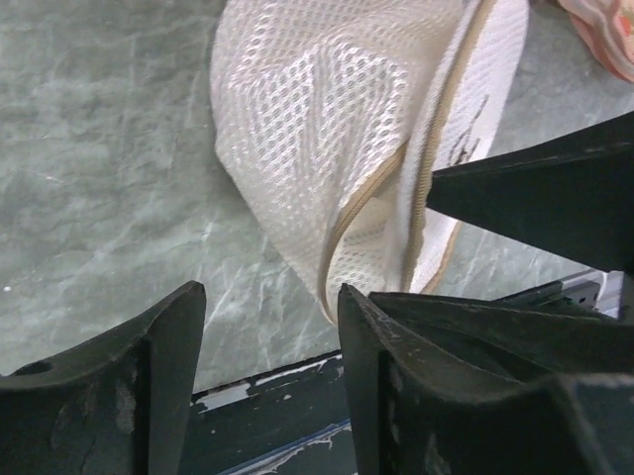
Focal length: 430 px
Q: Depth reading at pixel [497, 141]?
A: 35 cm.
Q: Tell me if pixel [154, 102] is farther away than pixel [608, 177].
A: Yep.
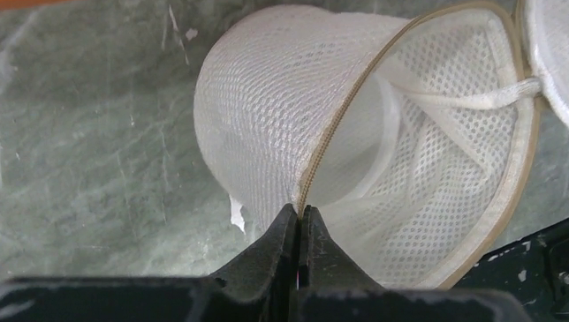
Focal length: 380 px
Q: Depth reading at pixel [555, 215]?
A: 36 cm.
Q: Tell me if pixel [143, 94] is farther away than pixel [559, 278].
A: Nope.
